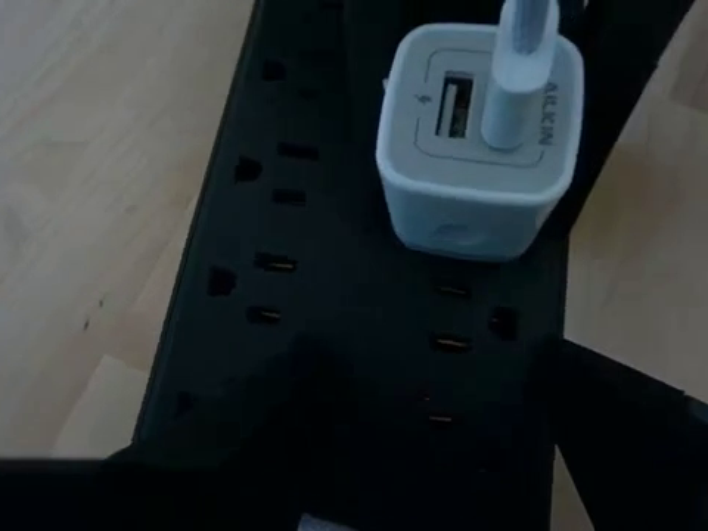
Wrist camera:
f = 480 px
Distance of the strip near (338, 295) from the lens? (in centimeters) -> Estimated at 10.7 cm.
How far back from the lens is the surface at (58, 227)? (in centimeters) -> Roughly 14.1 cm from the viewpoint.
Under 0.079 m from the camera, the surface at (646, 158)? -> no
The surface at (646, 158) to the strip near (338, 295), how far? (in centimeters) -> ~9.3 cm
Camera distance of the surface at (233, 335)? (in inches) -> 4.2 in.
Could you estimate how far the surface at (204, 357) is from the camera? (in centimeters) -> About 10.7 cm from the camera.
